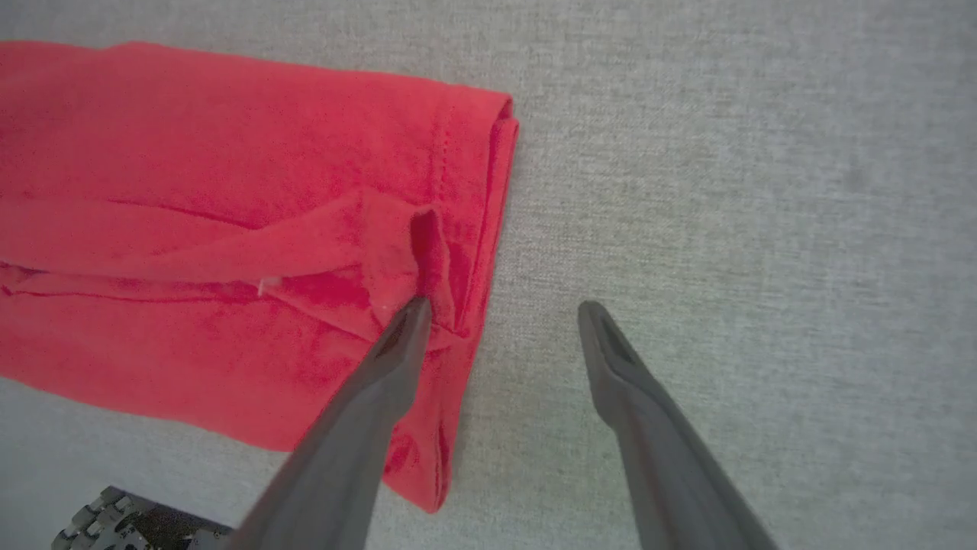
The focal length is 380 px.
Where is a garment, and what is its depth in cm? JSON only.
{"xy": [229, 190], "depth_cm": 12.0}
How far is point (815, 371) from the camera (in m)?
0.101
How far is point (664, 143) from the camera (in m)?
0.105
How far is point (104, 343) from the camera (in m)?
0.137
